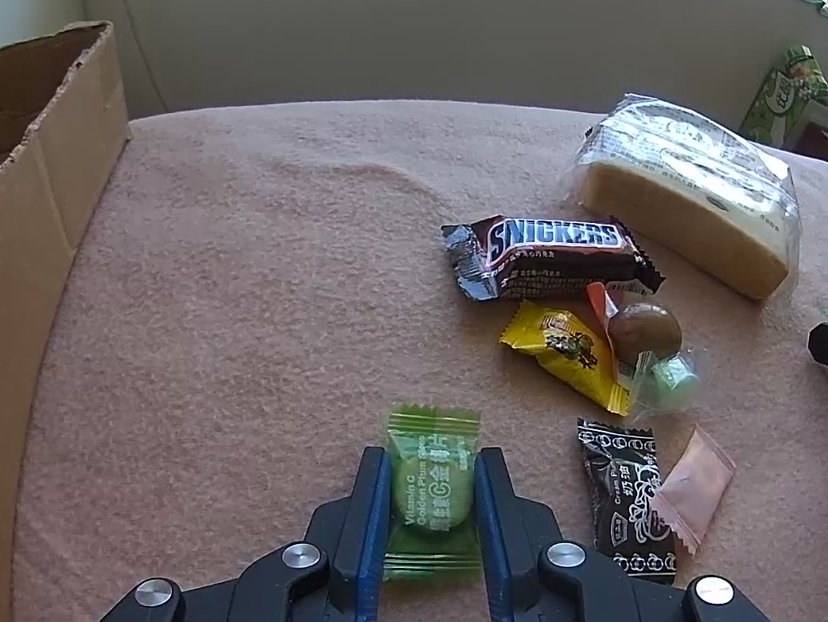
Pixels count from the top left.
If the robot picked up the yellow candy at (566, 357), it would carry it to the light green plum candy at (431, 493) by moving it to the left in the frame.
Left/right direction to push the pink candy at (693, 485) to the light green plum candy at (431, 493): left.
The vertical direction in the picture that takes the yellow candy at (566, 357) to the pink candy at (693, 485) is down.
